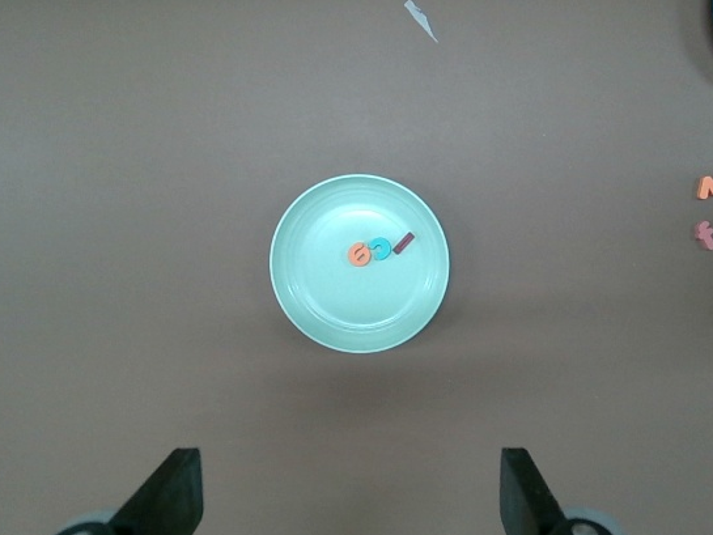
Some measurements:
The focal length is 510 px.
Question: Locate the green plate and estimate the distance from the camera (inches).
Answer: (355, 330), 22.9 in

